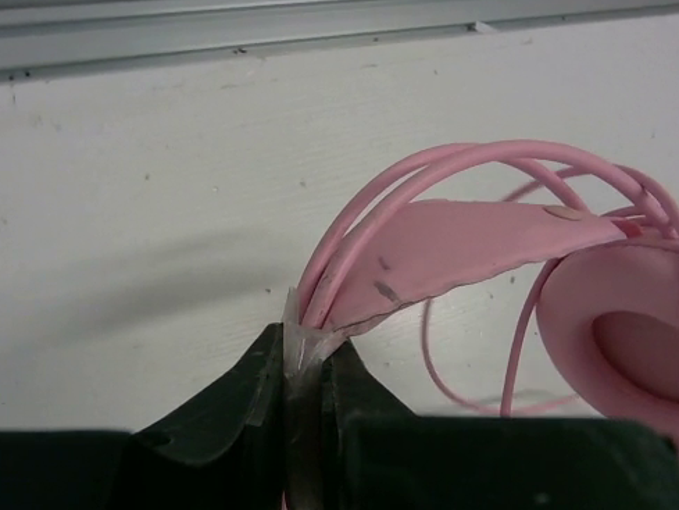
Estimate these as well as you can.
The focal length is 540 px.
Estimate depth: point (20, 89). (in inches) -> Around 13.2in
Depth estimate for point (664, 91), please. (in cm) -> Around 53.2cm
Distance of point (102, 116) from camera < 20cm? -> No
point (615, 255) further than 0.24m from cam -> No
